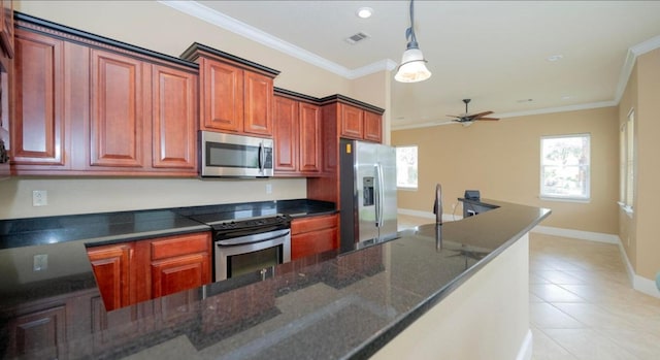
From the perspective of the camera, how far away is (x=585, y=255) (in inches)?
182

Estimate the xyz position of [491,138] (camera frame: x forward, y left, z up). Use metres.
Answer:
(6.91, -4.07, 1.04)

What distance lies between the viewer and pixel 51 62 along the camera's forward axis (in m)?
1.79

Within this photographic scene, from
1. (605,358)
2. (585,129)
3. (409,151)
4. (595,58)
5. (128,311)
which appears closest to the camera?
(128,311)

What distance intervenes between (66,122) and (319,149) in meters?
2.30

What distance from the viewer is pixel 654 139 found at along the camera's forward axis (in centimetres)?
314

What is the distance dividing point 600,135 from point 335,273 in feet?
23.8

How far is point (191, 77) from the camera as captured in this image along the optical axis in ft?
7.84

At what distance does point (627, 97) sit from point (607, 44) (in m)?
1.56

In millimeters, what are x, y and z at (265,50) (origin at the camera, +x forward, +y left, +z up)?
(3312, 780, 1573)

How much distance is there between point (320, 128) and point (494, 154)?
5413 millimetres

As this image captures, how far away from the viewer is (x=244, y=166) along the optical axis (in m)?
2.69

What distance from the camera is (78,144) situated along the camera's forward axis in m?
1.90

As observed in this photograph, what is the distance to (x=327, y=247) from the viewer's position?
3.14 metres

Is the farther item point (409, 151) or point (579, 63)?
point (409, 151)

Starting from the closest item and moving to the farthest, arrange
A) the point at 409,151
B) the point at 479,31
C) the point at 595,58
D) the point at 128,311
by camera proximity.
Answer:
the point at 128,311 → the point at 479,31 → the point at 595,58 → the point at 409,151

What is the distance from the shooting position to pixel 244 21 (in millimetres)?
2938

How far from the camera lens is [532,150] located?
627cm

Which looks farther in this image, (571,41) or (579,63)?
(579,63)

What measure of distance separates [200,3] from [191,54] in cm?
60

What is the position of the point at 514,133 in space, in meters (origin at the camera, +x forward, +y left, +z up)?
(6.55, -4.40, 1.11)

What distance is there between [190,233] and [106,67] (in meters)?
1.36
